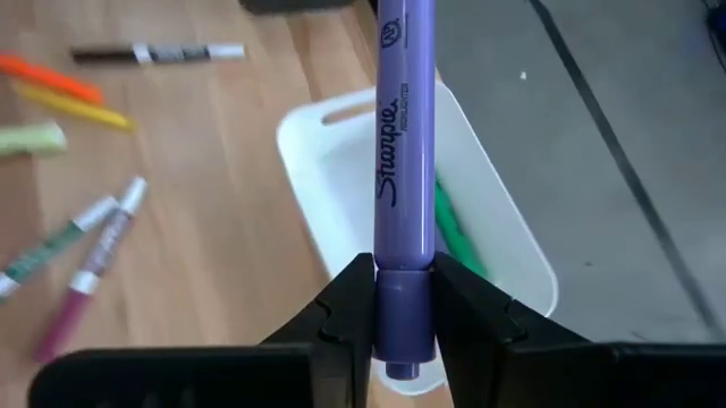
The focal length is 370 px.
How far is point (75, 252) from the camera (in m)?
0.265
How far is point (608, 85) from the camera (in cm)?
166.2
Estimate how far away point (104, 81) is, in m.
0.309
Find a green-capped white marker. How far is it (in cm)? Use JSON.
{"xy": [36, 256], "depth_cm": 25.3}
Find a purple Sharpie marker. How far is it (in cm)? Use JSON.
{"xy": [404, 112], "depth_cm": 10.3}
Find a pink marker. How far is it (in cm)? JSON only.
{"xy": [86, 278], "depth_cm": 25.4}
